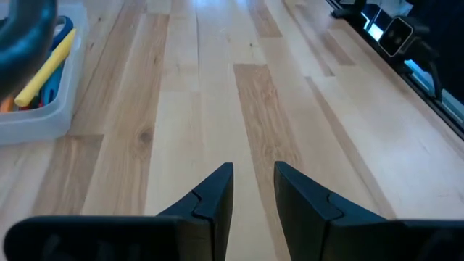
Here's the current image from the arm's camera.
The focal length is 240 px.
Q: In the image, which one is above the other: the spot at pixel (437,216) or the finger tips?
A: the finger tips
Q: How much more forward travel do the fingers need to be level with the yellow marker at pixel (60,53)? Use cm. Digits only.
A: 15.8
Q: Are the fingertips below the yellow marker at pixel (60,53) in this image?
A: yes
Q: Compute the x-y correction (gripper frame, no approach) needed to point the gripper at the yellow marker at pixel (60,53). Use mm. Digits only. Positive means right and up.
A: (-190, 51)
